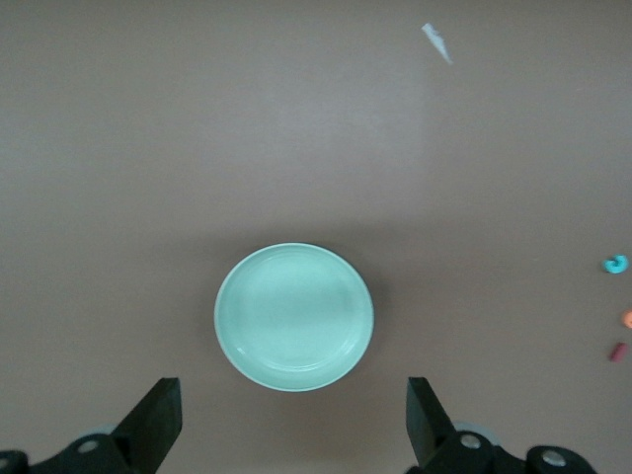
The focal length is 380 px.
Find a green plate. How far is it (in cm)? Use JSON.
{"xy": [294, 306], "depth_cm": 49.6}
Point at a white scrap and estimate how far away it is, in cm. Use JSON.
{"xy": [433, 35], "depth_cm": 44.5}
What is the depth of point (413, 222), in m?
0.484
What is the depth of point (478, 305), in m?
0.505
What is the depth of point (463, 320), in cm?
50.8
